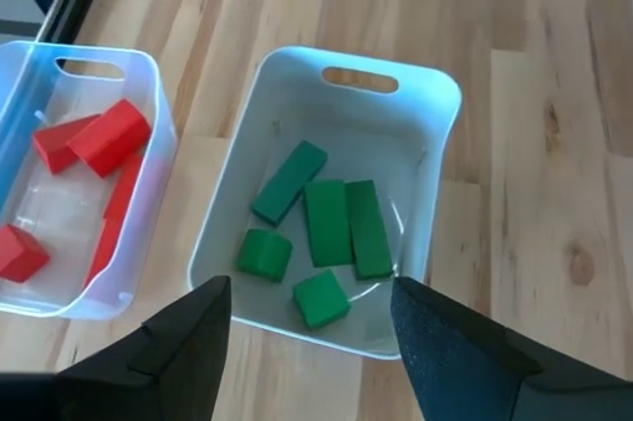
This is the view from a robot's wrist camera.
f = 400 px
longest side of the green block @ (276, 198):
75 mm
